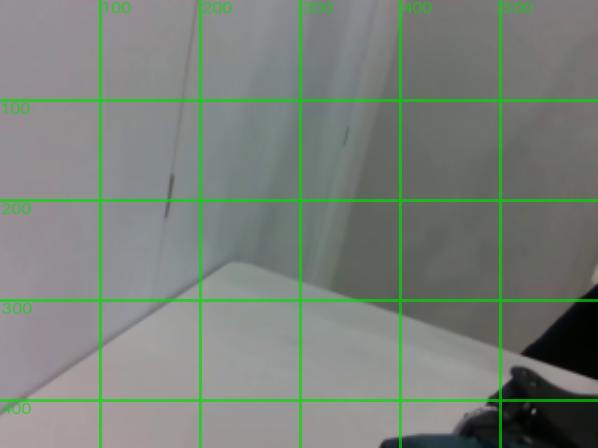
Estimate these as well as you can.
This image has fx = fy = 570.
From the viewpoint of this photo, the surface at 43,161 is 35.5 cm away.
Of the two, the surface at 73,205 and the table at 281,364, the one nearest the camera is the surface at 73,205.
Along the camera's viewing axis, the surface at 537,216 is 141.8 cm out.
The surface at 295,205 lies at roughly 96.0 cm from the camera.
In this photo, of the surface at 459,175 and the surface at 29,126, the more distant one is the surface at 459,175.
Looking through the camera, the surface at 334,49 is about 88.0 cm away.
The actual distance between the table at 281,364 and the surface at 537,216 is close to 108.5 cm.
